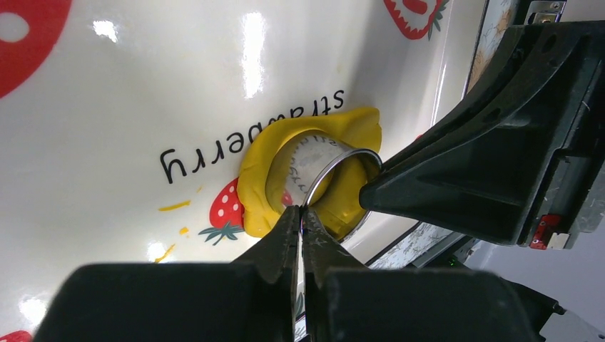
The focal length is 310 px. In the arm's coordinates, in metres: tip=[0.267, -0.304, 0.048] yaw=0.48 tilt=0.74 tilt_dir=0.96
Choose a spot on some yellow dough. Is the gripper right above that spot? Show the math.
Yellow dough: at (352, 126)
Going straight down, the gripper lands at: (275, 194)
Offset right in the picture ≈ 0.062 m
Offset up in the picture ≈ 0.020 m
Picture right, in the arm's axes = (cos(yaw), sin(yaw)) = (cos(0.48), sin(0.48)) = (0.887, 0.462)
Picture up, in the arm's axes = (-sin(yaw), cos(yaw)) = (-0.462, 0.887)
Move = offset right × picture right + offset up × picture up = 0.062 × (0.887, 0.462) + 0.020 × (-0.462, 0.887) = (0.046, 0.046) m
Target = tip + move = (0.267, -0.304) + (0.046, 0.046) = (0.313, -0.258) m
Distance to move = √(0.046² + 0.046²) = 0.065 m
Lined up (within 0.02 m)? 0.065 ≥ 0.02, so no
